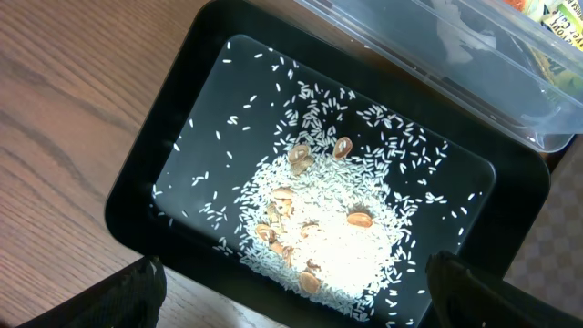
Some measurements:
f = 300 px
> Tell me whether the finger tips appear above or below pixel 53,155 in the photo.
The finger tips appear below pixel 53,155 in the photo.
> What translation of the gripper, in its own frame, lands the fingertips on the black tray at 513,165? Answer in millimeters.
It's 167 millimeters right, 26 millimeters down and 129 millimeters forward in the gripper's frame.
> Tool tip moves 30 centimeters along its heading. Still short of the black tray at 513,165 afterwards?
No.
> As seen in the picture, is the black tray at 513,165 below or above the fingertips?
In the picture, the black tray at 513,165 is above the fingertips.
